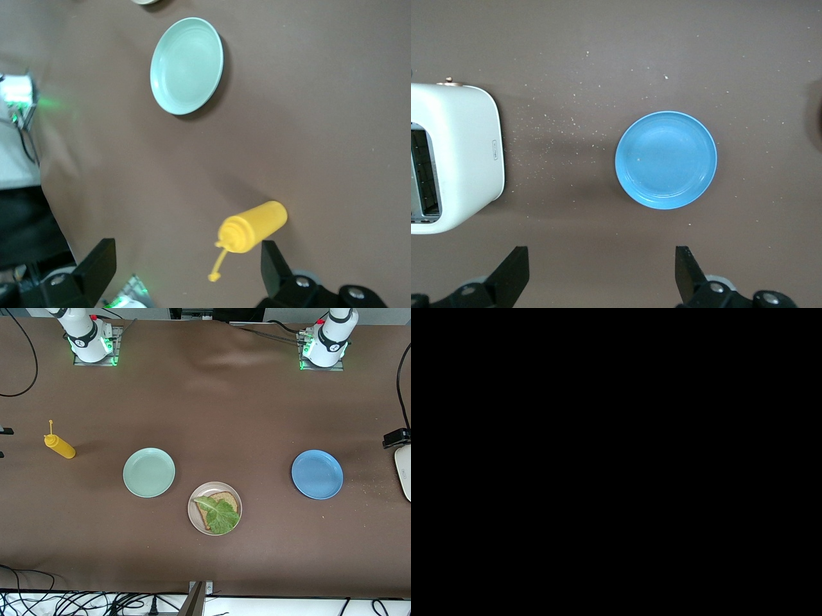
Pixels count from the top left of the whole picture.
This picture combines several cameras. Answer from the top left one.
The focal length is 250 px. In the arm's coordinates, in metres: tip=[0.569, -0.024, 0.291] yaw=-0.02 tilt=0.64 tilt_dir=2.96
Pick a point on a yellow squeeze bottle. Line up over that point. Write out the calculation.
Yellow squeeze bottle: pixel (254, 228)
Spot straight below the gripper: (305, 188)
Error right in the image ~ -0.032 m
Error up in the image ~ -0.038 m
Image right, in the arm's axes = (cos(yaw), sin(yaw)) = (cos(-0.02), sin(-0.02)) = (1.000, -0.020)
Image up, in the arm's axes = (-sin(yaw), cos(yaw)) = (0.020, 1.000)
Move = error right * image right + error up * image up = -0.032 * (1.000, -0.020) + (-0.038) * (0.020, 1.000) = (-0.033, -0.037) m
Target = tip + move = (0.569, -0.024) + (-0.033, -0.037) = (0.536, -0.061) m
Distance to move = sqrt((-0.033)**2 + (-0.037)**2) = 0.050 m
Lined up before moving (within 0.02 m)? 0.050 >= 0.02, so no
